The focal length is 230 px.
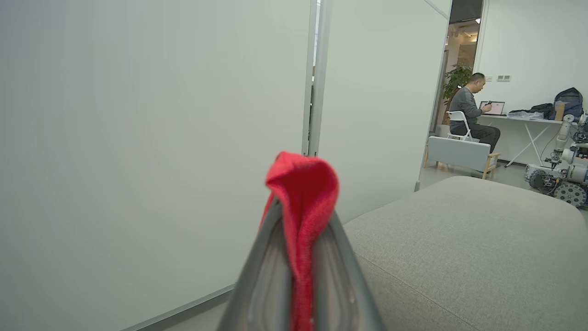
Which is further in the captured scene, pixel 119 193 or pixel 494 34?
pixel 494 34

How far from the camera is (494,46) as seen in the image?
3.339 metres

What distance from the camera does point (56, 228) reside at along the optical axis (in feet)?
1.394

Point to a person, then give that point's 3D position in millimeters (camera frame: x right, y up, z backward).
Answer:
[471, 108], at (2329, 651, -2916)

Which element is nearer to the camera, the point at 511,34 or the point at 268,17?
the point at 268,17

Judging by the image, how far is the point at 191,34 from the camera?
0.497 metres

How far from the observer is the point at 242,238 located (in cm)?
71.7

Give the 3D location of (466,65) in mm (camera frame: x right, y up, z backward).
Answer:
(3040, 1628, -3880)

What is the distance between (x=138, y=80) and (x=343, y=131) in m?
0.695

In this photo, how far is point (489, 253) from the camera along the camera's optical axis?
49.0cm

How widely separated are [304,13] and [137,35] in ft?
1.514

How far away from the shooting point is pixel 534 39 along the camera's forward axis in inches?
115.56

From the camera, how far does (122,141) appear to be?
465mm

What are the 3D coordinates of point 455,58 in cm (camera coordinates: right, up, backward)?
(292.2, 180.6, -399.5)

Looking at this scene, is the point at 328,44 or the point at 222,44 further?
the point at 328,44

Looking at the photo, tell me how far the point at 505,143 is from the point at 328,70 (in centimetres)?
398.8

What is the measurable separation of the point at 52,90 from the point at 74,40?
0.098 meters

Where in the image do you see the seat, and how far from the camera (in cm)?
(459, 248), 50.8 cm

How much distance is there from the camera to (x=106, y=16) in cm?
39.6
